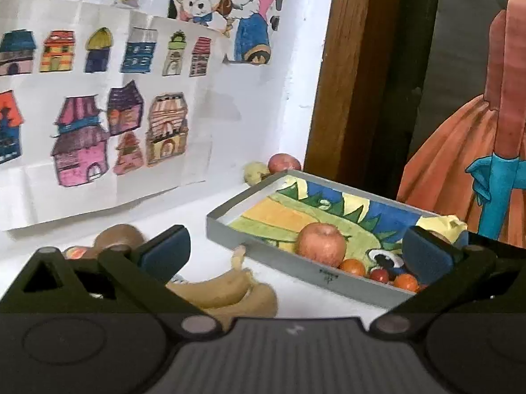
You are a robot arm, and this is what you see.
Along the camera's axes, how far is it from the shallow grey-rimmed tray located at (358, 288) to the red-orange apple located at (319, 242) in each of left/right, up/down and forward/back?
Options: 4.5cm to the right / 4.8cm down / 3.5cm forward | 4.5cm to the left / 4.8cm down / 3.5cm forward | 4.5cm to the right / 4.8cm up / 3.5cm forward | 4.5cm to the left / 4.8cm up / 3.5cm forward
4.5cm to the left / 4.8cm up / 3.5cm forward
I'm curious, is the red-orange apple wider than 4cm?
Options: Yes | No
Yes
